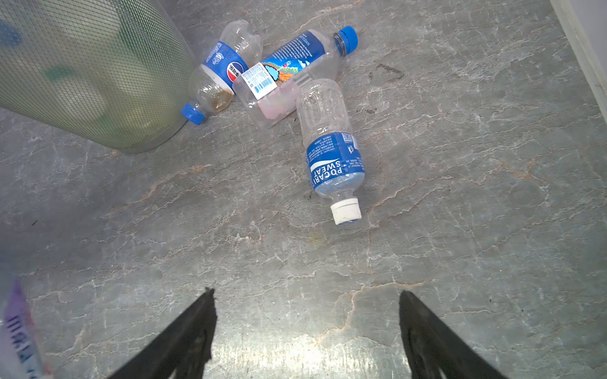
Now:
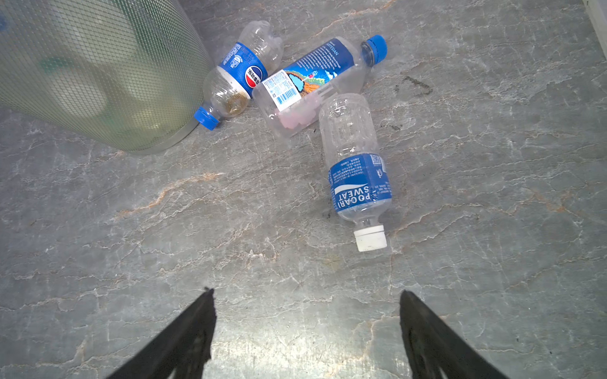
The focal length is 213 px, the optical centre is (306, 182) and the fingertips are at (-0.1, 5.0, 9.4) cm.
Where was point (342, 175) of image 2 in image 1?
[316, 153]
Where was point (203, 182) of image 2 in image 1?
[192, 174]
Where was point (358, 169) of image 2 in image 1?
[330, 146]
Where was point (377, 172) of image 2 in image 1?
[348, 148]
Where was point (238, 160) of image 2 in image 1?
[225, 152]
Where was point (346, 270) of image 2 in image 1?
[327, 246]
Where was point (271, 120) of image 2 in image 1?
[250, 109]
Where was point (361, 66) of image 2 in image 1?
[333, 55]
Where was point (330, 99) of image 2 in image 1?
[305, 86]
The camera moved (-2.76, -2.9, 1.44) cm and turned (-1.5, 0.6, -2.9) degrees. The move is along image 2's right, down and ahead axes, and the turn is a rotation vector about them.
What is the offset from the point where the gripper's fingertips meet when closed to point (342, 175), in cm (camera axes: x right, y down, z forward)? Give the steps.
In image 1: (316, 153)
Lens distortion: small
Corrected for the turn = (316, 153) rotated by (1.5, -0.6, 2.9) degrees = (315, 148)
Shift in x = 315 - 342 = -27 px
Pixels from centre = 315 - 306 = 9 px
Depth = (focal length * move right - pixels from centre * move ahead) / shift = (213 * (-2.76) - 9 * 1.44) / (-27) = (-587.88 - 12.96) / (-27) = -600.84 / (-27) = 22.3 cm
Right of the camera = (x - centre x) * depth / focal length = (342 - 306) * 22.3 / 213 = 3.8 cm
Down from the camera = (y - centre y) * depth / focal length = (175 - 182) * 22.3 / 213 = -0.7 cm
From the fingertips = (right, down, depth) - fingertips = (3.8, -0.7, 22.3) - (-0.1, 5.0, 9.4) = (3.9, -5.7, 12.9) cm
Between the fingers? no
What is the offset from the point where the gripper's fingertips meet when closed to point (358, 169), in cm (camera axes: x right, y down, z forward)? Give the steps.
In image 1: (330, 146)
Lens distortion: small
Corrected for the turn = (330, 146) rotated by (1.5, -0.6, 2.9) degrees = (330, 141)
Shift in x = 330 - 358 = -28 px
Pixels from centre = 330 - 306 = 24 px
Depth = (focal length * move right - pixels from centre * move ahead) / shift = (213 * (-2.76) - 24 * 1.44) / (-28) = (-587.88 - 34.56) / (-28) = -622.44 / (-28) = 22.2 cm
Right of the camera = (x - centre x) * depth / focal length = (358 - 306) * 22.2 / 213 = 5.4 cm
Down from the camera = (y - centre y) * depth / focal length = (169 - 182) * 22.2 / 213 = -1.4 cm
From the fingertips = (right, down, depth) - fingertips = (5.4, -1.4, 22.2) - (-0.1, 5.0, 9.4) = (5.5, -6.4, 12.8) cm
Between the fingers? no
